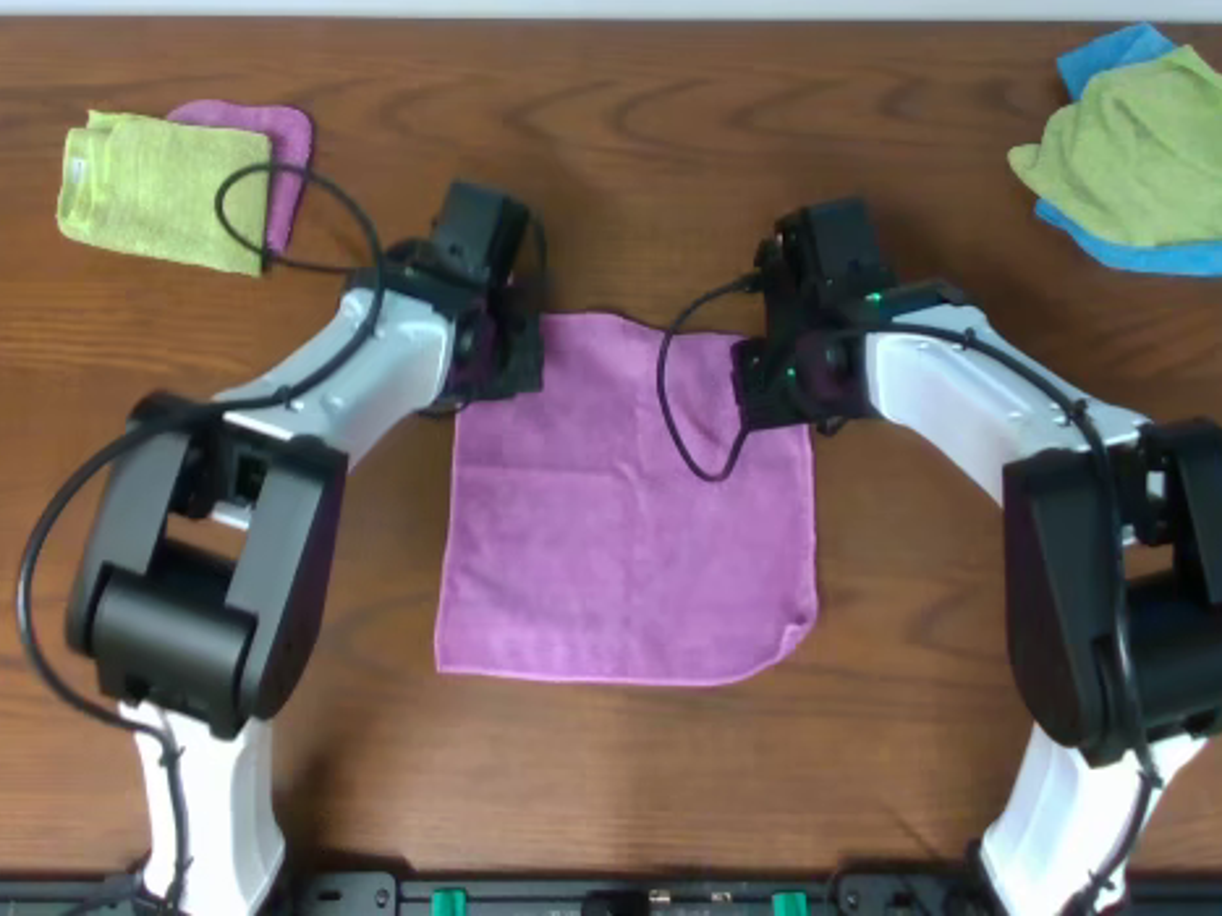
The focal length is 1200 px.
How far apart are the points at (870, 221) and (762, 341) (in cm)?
13.9
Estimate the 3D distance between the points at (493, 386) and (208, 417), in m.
0.37
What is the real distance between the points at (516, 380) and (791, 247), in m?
0.22
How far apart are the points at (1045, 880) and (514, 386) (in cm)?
46.5
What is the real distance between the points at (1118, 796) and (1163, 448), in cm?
16.9
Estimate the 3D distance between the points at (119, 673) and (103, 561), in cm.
5.2
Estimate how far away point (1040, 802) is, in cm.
60.5
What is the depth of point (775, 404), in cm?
85.8
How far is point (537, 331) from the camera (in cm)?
86.5
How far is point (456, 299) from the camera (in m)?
0.69
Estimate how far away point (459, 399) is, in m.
0.88
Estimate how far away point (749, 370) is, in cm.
85.7
